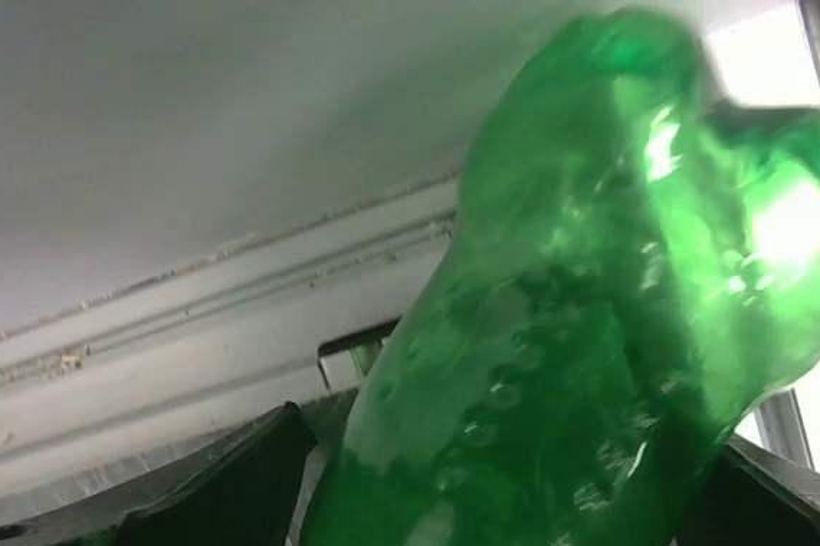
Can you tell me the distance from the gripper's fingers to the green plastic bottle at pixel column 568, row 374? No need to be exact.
The green plastic bottle at pixel column 568, row 374 is 6 cm away.
